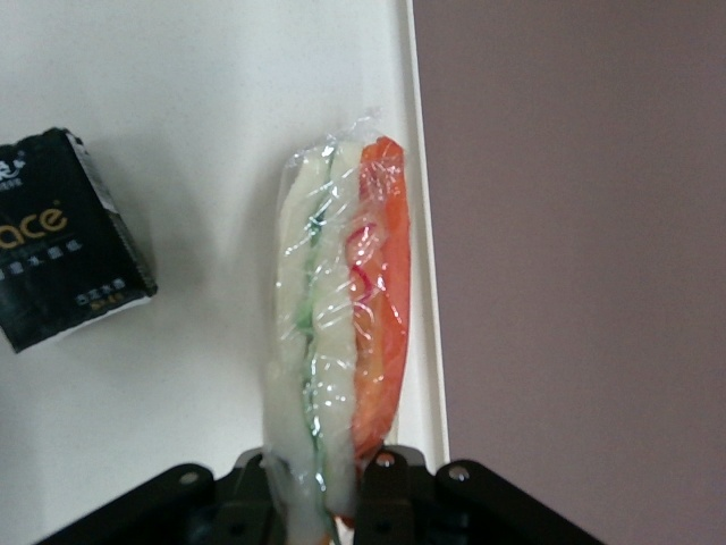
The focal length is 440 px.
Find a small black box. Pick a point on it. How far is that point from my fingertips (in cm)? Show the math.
Where the fingertips would meet: pixel (340, 423), depth: about 15.5 cm
Small black box: pixel (72, 263), depth: about 16.5 cm
Ahead = object depth - fingertip depth = 16.5 - 15.5 = 1.0 cm
Right of the fingertips: about -10.3 cm
Down from the fingertips: about -5.7 cm
Straight-line distance = sqrt(ahead^2 + right^2 + down^2) = sqrt(1.0^2 + (-10.3)^2 + (-5.7)^2) = 11.8 cm
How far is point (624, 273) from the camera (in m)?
0.283
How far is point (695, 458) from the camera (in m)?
0.308
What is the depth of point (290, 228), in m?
0.124
